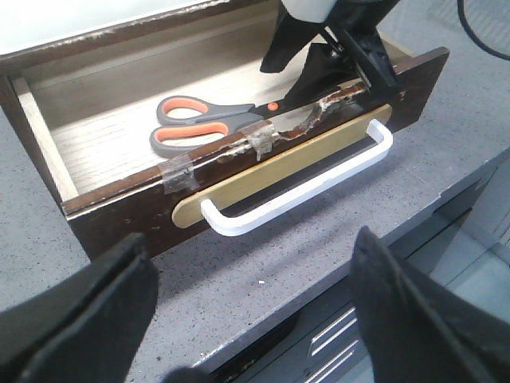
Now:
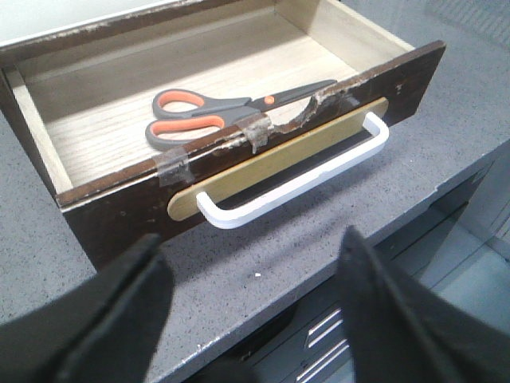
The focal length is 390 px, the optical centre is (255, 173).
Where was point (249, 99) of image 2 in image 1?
[253, 105]
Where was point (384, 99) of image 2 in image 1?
[388, 106]
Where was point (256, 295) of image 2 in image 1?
[259, 302]
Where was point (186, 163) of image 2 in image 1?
[190, 171]
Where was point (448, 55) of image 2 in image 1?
[451, 61]
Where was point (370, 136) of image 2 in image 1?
[374, 142]
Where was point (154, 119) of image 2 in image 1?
[159, 125]
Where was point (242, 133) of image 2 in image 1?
[247, 140]
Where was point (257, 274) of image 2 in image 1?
[261, 282]
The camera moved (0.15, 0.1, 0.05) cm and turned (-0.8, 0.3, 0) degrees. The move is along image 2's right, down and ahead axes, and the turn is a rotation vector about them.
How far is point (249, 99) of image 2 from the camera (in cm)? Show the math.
Same point in image 1: (253, 105)
Lens distortion: small
Corrected for the turn = (253, 105) rotated by (0.8, -0.3, 0) degrees = (251, 99)
Shift in x = 251 − 249 = 2 px, too small to triangulate
Estimated depth ≈ 36.5 cm
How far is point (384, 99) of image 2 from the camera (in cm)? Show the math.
Same point in image 1: (388, 106)
Lens distortion: small
Corrected for the turn = (388, 106) rotated by (0.8, -0.3, 0) degrees = (386, 101)
Shift in x = 386 − 384 = 2 px, too small to triangulate
Estimated depth ≈ 32.2 cm
